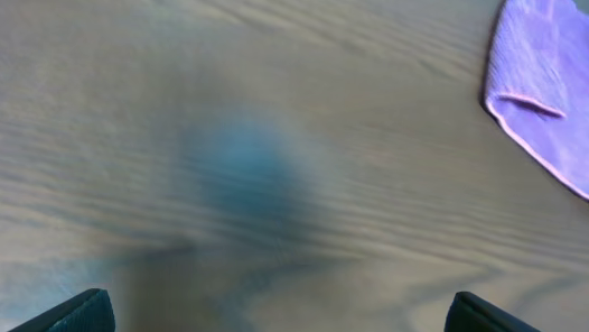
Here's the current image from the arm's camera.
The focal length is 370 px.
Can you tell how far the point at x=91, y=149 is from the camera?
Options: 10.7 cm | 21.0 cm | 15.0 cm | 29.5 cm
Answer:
21.0 cm
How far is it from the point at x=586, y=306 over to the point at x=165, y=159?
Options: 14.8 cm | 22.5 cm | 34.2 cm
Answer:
34.2 cm
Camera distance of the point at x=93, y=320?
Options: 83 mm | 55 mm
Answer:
83 mm
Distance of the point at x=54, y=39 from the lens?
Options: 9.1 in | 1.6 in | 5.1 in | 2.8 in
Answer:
9.1 in
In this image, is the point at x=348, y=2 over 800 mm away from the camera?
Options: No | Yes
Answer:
No
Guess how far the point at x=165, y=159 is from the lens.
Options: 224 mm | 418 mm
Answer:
224 mm
